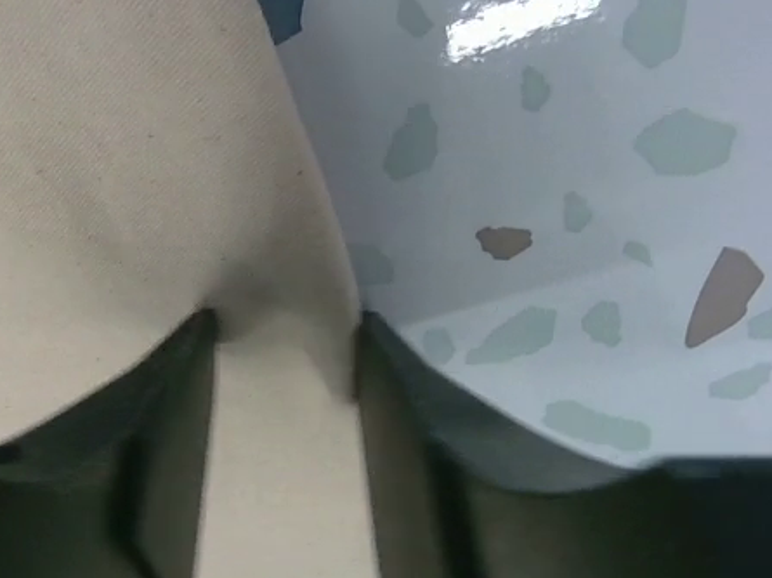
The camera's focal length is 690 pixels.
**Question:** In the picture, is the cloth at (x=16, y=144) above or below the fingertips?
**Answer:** above

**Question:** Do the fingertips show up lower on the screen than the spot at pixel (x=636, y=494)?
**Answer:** no

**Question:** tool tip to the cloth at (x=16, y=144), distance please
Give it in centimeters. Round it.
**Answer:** 7 centimetres

